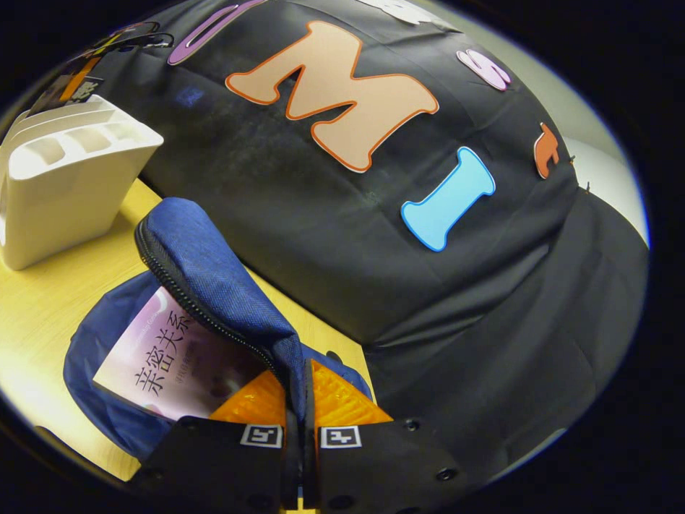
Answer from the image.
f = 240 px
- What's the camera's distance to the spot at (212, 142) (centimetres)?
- 38.2 centimetres
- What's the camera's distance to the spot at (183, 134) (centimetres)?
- 35.9 centimetres
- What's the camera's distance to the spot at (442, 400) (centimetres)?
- 61.2 centimetres
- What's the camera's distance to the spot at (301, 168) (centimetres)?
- 43.4 centimetres
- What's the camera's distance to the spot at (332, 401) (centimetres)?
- 8.5 centimetres
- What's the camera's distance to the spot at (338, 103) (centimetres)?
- 36.1 centimetres
